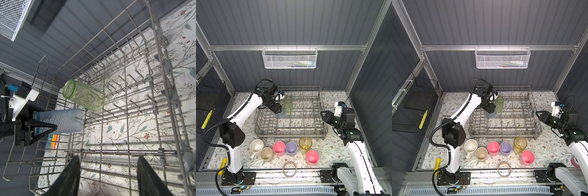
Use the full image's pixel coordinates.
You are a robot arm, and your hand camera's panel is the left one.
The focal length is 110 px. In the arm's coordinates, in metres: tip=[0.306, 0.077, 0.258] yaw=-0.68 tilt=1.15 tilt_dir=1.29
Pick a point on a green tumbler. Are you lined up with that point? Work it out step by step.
Green tumbler: at (84, 95)
Spot straight below the gripper: (177, 164)
Gap right in the image ≈ -0.186 m
Gap up in the image ≈ 0.184 m
Image right, in the arm's axes = (cos(yaw), sin(yaw)) = (cos(-0.68), sin(-0.68)) = (0.778, -0.629)
Image up, in the arm's axes = (-sin(yaw), cos(yaw)) = (0.629, 0.778)
Move = gap right × image right + gap up × image up = -0.186 × (0.778, -0.629) + 0.184 × (0.629, 0.778) = (-0.029, 0.260) m
New position = tip + move = (0.306, 0.077) + (-0.029, 0.260) = (0.277, 0.337) m
Distance to move = √((-0.029)² + 0.260²) = 0.262 m
Lined up (within 0.02 m)? 0.262 ≥ 0.02, so no
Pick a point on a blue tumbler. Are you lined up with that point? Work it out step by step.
Blue tumbler: at (61, 120)
Spot straight below the gripper: (177, 164)
Gap right in the image ≈ -0.269 m
Gap up in the image ≈ 0.121 m
Image right, in the arm's axes = (cos(yaw), sin(yaw)) = (cos(-0.68), sin(-0.68)) = (0.778, -0.629)
Image up, in the arm's axes = (-sin(yaw), cos(yaw)) = (0.629, 0.778)
Move = gap right × image right + gap up × image up = -0.269 × (0.778, -0.629) + 0.121 × (0.629, 0.778) = (-0.133, 0.263) m
New position = tip + move = (0.306, 0.077) + (-0.133, 0.263) = (0.173, 0.340) m
Distance to move = √((-0.133)² + 0.263²) = 0.295 m
Lined up (within 0.02 m)? 0.295 ≥ 0.02, so no
